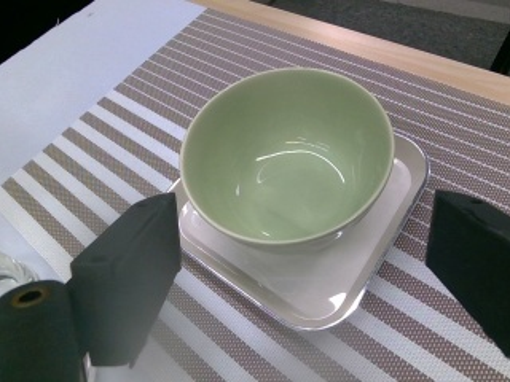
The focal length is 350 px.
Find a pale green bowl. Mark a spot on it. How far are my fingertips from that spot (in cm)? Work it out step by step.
Where the fingertips would meet: at (300, 209), depth ≈ 11.2 cm
Pale green bowl: at (287, 152), depth ≈ 25.2 cm
Forward = object depth − fingertip depth = 25.2 − 11.2 = 14.0 cm
Right of the fingertips ≈ 0.2 cm
Down from the fingertips ≈ -3.4 cm
Total distance = √(forward² + right² + down²) = √(14.0² + 0.2² + (-3.4)²) = 14.4 cm
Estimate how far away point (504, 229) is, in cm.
7.5
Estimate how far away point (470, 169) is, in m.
0.24
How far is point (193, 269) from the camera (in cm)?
23.7
